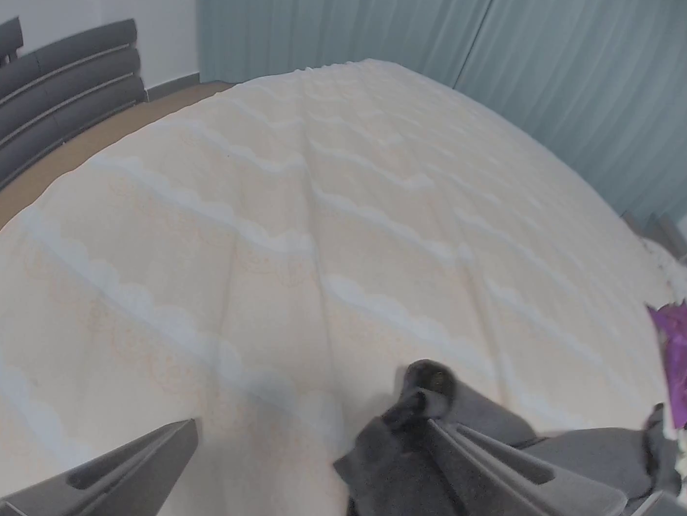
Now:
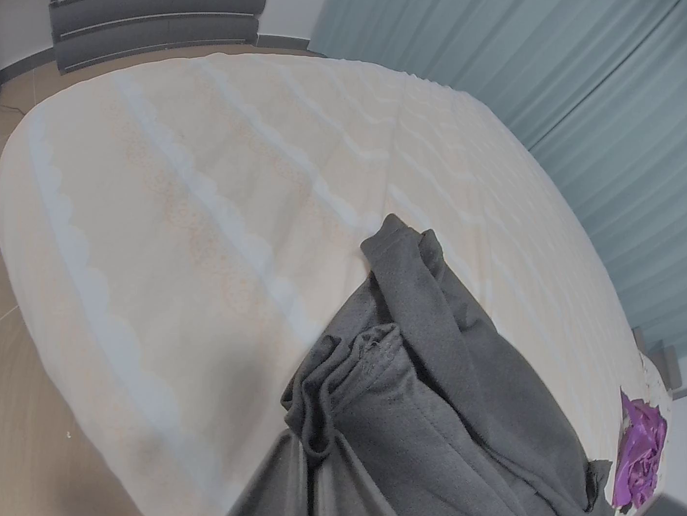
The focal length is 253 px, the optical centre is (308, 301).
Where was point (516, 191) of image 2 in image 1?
[473, 153]
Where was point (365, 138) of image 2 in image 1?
[270, 210]
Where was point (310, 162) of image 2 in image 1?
[200, 323]
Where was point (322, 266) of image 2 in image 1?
[274, 513]
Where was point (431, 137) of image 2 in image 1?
[357, 146]
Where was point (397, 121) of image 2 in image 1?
[306, 148]
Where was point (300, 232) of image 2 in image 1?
[226, 476]
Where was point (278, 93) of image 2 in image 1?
[132, 208]
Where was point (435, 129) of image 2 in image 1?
[358, 130]
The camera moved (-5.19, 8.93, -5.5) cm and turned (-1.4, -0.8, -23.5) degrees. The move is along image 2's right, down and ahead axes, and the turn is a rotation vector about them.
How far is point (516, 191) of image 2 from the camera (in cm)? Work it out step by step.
Match in image 1: (473, 153)
Lens distortion: too large to triangulate
Estimated depth ≈ 36.1 cm
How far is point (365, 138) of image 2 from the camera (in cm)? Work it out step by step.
Match in image 1: (270, 210)
Lens distortion: too large to triangulate
Estimated depth ≈ 21.9 cm
